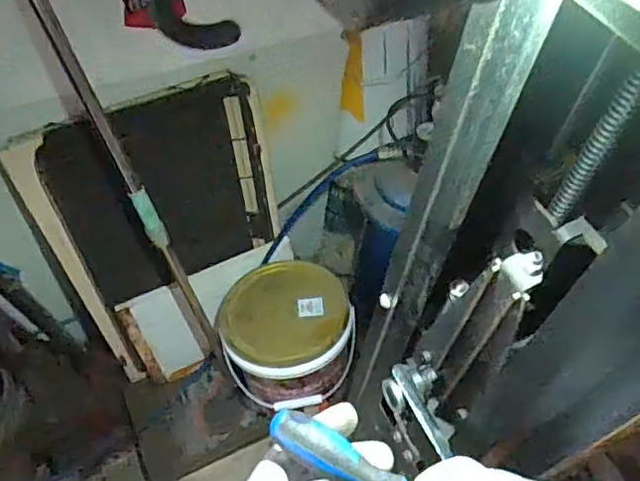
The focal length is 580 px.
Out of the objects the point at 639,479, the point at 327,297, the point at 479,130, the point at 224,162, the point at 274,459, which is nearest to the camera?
the point at 479,130

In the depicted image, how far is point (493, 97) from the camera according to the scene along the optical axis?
0.263m

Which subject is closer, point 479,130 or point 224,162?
point 479,130

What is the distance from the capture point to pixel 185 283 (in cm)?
107.7

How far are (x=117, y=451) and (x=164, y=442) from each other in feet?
0.338

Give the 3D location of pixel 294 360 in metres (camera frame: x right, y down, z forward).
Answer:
(-0.051, 0.234, 1.137)

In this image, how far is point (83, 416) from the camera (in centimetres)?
127.2

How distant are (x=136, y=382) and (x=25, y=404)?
0.788 ft

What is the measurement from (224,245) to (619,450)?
1.101 m

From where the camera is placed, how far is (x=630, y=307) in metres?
0.243

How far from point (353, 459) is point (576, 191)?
198 millimetres

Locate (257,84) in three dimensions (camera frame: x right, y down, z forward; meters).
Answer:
(-0.109, -0.271, 1.015)

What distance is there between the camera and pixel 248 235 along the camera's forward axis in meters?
1.225

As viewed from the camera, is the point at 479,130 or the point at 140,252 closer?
the point at 479,130

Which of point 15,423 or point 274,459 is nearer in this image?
point 274,459

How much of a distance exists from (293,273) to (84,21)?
0.619 metres

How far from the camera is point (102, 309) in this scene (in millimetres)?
1183

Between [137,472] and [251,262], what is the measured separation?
54.8 cm

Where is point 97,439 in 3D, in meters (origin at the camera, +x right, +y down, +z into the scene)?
(-0.495, 0.443, 1.297)

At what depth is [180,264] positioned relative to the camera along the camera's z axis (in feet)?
3.500

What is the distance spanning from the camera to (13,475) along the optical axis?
1171 millimetres

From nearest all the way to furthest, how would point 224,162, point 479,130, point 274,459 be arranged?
point 479,130 → point 274,459 → point 224,162

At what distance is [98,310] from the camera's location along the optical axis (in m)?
1.188
